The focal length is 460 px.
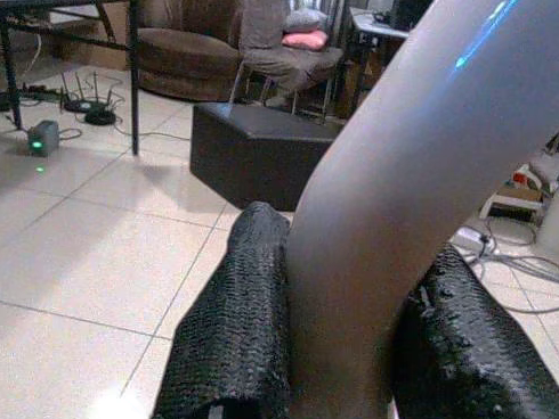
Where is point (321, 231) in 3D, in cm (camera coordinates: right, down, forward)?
(0.6, 0.3, 6.8)

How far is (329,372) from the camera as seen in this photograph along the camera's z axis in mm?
74

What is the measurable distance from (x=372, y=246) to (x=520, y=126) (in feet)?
0.082

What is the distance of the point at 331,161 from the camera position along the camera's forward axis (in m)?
0.071

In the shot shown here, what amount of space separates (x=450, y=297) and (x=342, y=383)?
0.90 inches

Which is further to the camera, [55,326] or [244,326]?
[55,326]

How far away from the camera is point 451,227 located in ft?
0.214

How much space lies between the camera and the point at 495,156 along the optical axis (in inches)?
2.37

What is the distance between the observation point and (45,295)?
1.086 m

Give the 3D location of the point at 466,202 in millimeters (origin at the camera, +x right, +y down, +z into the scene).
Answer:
(26, -1, 64)

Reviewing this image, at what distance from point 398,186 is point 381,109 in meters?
0.011

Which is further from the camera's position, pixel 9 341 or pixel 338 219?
pixel 9 341

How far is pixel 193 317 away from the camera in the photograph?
0.211ft

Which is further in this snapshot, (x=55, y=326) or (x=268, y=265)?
(x=55, y=326)

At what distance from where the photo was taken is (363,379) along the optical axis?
7.4 centimetres

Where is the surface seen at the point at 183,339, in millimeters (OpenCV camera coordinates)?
(-13, 17, 62)

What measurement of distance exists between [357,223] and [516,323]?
0.091 ft

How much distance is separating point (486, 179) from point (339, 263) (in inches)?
0.92

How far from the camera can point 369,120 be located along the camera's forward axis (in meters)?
0.066

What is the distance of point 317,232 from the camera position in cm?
6.8

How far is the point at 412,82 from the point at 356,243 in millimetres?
23
